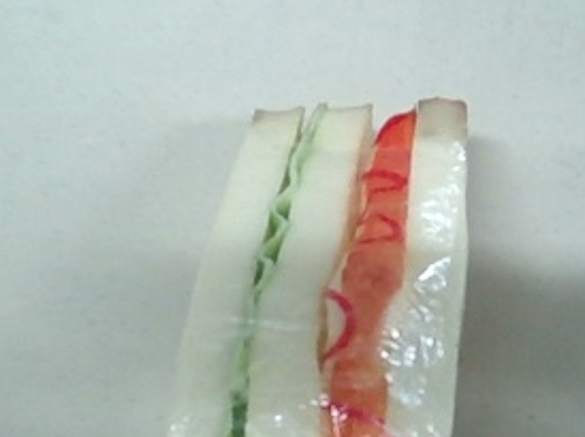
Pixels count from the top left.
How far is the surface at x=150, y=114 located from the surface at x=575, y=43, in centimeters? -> around 11.0 cm
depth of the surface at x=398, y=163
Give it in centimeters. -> around 17.0 cm
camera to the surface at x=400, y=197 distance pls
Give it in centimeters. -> around 16.3 cm
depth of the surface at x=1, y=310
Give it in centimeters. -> around 23.2 cm
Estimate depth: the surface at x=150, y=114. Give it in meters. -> around 0.222 m
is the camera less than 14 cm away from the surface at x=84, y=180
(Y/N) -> N
